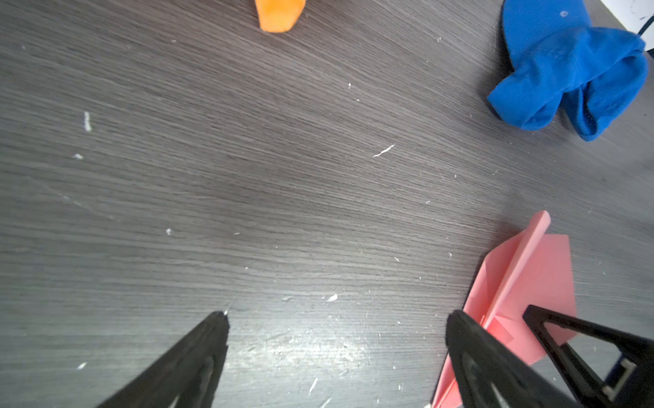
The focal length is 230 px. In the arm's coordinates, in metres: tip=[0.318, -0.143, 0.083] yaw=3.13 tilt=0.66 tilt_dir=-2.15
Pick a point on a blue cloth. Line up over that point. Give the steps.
Blue cloth: at (580, 65)
Where the gripper would land: (292, 281)
Error right in the picture ≈ 0.245 m
Error up in the picture ≈ 0.168 m
Picture right, in the arm's axes = (cos(yaw), sin(yaw)) = (cos(3.13), sin(3.13)) = (-1.000, 0.012)
Picture up, in the arm's axes = (-sin(yaw), cos(yaw)) = (-0.012, -1.000)
Move = error right × picture right + error up × picture up = 0.245 × (-1.000, 0.012) + 0.168 × (-0.012, -1.000) = (-0.247, -0.165) m
Goal = tip + move = (0.318, -0.143) + (-0.247, -0.165) = (0.071, -0.308) m
Distance to move = √((-0.247)² + (-0.165)²) = 0.297 m
Lined up already (within 0.02 m)? 0.297 ≥ 0.02, so no
